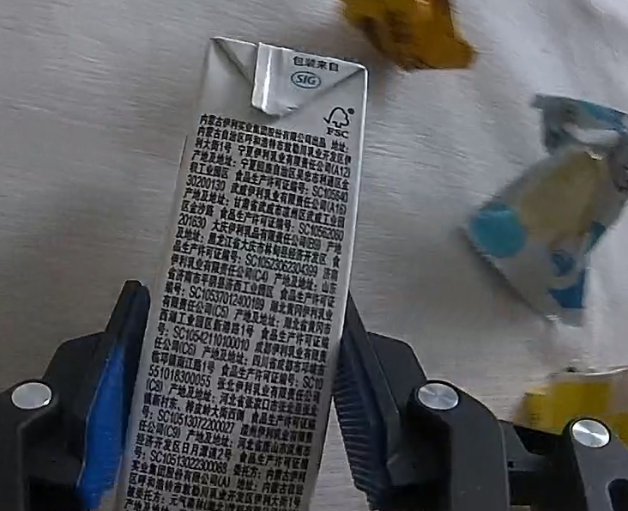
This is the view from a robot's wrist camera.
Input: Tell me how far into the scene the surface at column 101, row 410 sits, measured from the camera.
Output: The depth is 0.079 metres.
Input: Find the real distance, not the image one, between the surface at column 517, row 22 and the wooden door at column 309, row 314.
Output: I'd need a view that shows the wooden door, and this one doesn't.
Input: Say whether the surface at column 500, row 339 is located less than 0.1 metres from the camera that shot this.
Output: No
